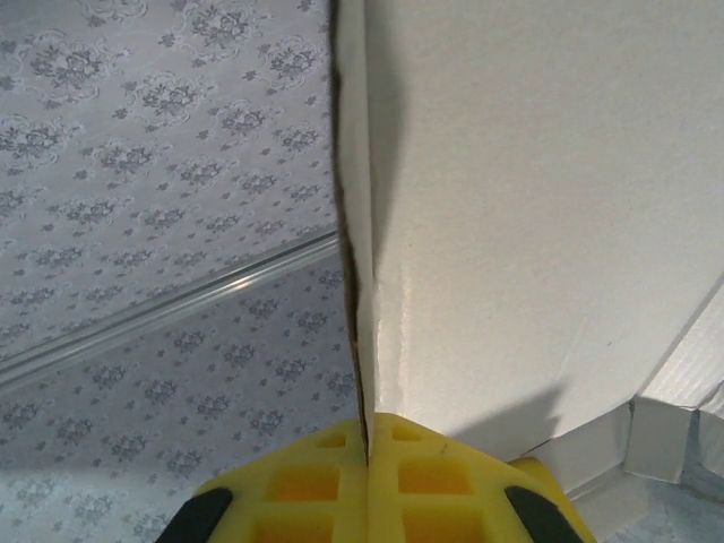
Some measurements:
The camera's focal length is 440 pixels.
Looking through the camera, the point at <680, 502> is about 34.1 centimeters away.
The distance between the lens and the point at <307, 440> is 8.0 centimeters.
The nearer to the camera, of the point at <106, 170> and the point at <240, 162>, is the point at <106, 170>.
